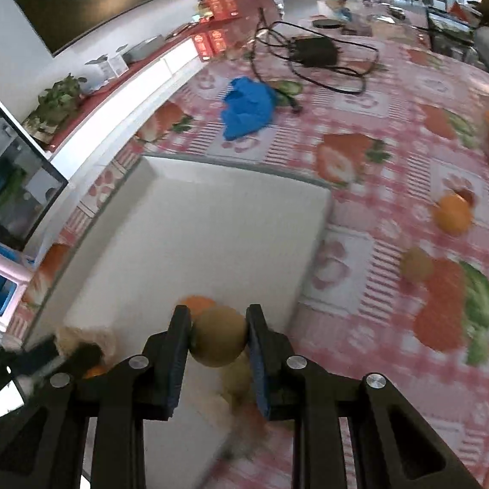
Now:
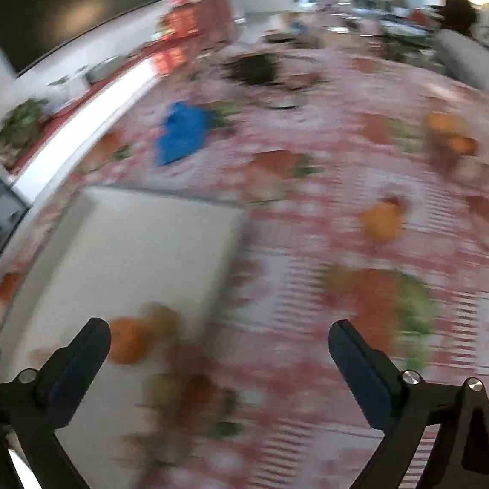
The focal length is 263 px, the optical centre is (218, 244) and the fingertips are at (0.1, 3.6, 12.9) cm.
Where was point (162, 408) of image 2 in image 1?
[234, 395]
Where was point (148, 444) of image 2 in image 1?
[218, 435]
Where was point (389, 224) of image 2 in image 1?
[464, 217]
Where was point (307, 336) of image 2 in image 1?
[386, 322]
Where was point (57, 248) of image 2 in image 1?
[114, 217]
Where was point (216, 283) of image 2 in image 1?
[309, 264]
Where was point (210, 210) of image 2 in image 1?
[299, 186]
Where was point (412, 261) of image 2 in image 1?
[476, 255]
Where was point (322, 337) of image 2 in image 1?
[399, 324]
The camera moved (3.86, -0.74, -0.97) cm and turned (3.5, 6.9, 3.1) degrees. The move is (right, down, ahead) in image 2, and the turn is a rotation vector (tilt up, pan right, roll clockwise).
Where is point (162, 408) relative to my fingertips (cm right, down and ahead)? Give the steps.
Same point in image 1: (234, 395)
Lens distortion: too large to triangulate
Estimated depth ~ 14.7 cm
Right of the camera ~ -3.6 cm
Down from the camera ~ 10.9 cm
Offset = (right, down, depth) - fingertips = (-3.6, 10.9, 14.7) - (0.1, 3.6, 12.9) = (-3.7, 7.3, 1.8) cm
Is that point where the fingertips would close? no
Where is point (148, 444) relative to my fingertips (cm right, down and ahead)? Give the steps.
Same point in image 1: (218, 435)
Lens distortion: too large to triangulate
Estimated depth ~ 12.7 cm
Right of the camera ~ -4.4 cm
Down from the camera ~ 12.7 cm
Offset = (right, down, depth) - fingertips = (-4.4, 12.7, 12.7) - (0.1, 3.6, 12.9) = (-4.5, 9.1, -0.2) cm
Is that point where the fingertips would close? no
